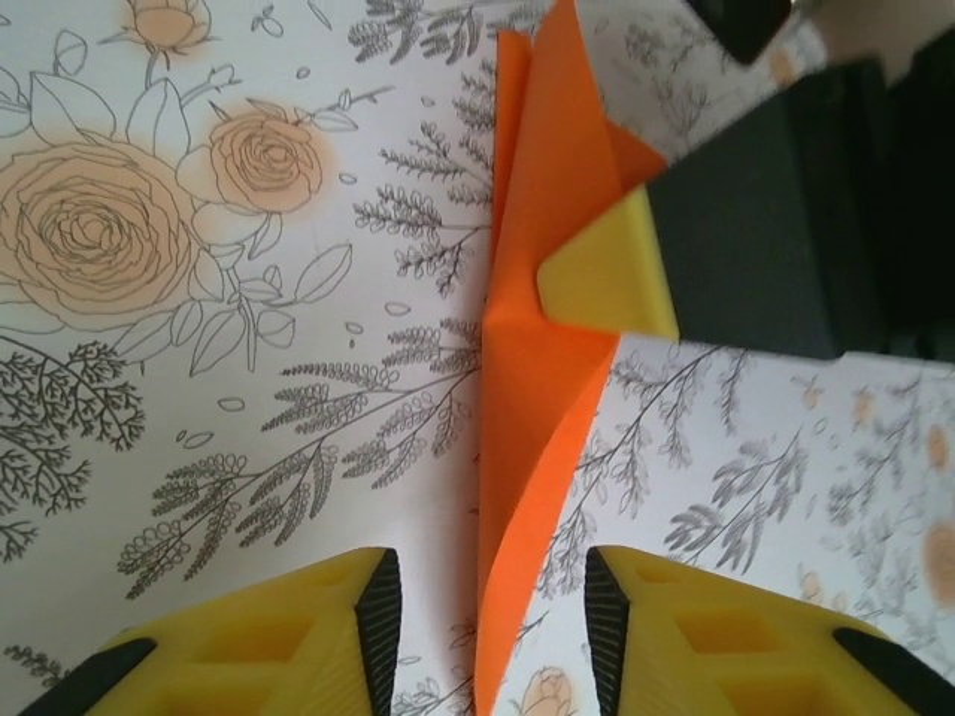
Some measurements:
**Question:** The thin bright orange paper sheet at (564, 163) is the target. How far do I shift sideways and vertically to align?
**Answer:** 2 cm to the right and 5 cm up.

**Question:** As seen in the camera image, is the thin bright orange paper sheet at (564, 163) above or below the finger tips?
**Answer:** Above.

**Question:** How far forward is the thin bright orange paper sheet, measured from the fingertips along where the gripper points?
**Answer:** ~10 cm.

